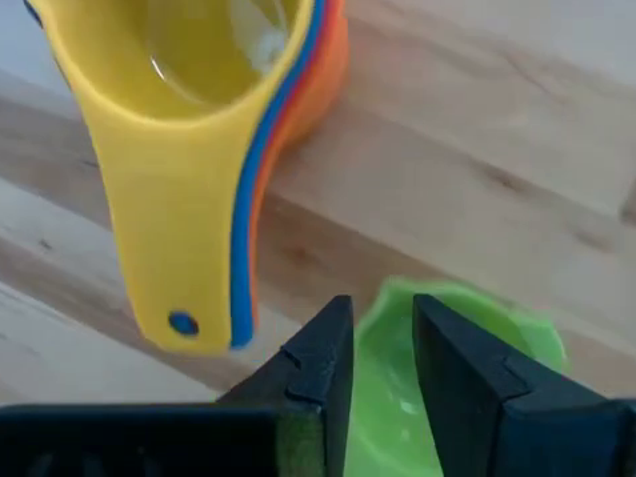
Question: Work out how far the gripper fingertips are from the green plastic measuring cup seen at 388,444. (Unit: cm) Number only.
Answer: 6.5

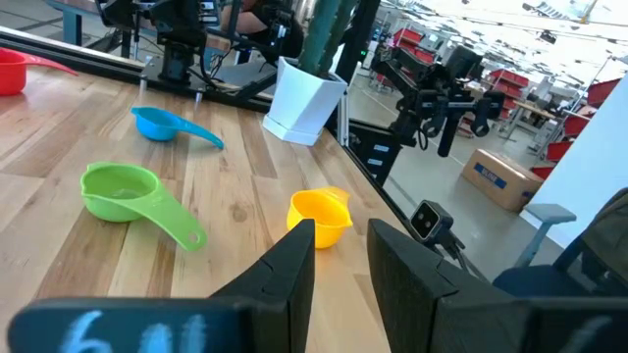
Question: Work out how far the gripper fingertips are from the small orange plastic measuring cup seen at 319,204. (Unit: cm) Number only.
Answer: 28.8

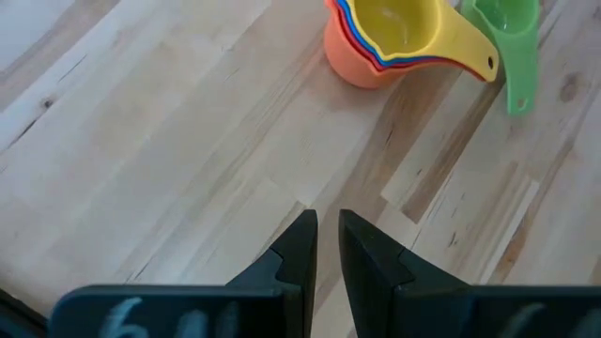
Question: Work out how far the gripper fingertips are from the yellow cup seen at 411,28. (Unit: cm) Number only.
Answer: 20.7

